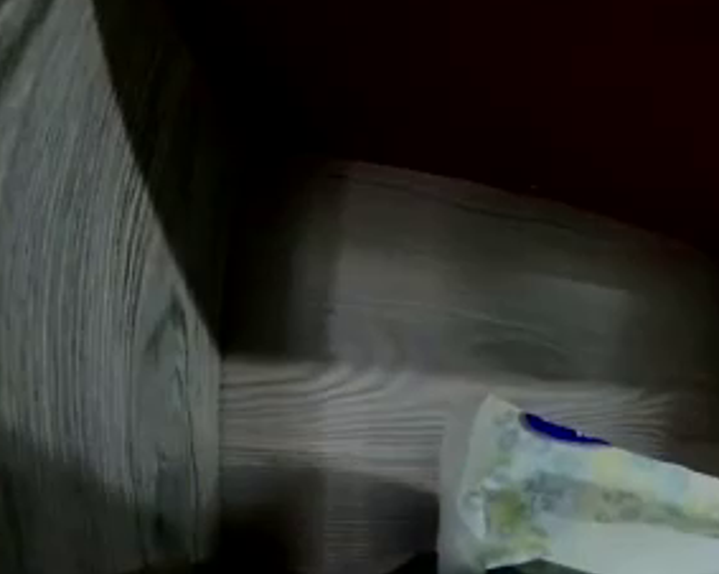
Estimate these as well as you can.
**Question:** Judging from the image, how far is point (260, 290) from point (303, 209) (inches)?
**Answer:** 1.4 inches.

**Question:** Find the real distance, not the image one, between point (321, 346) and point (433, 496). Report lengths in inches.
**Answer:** 3.2 inches.

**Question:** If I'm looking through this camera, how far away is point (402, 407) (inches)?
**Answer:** 6.1 inches.

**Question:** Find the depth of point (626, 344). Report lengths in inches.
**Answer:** 6.3 inches.

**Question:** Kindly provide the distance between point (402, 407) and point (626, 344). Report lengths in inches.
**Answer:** 4.6 inches.

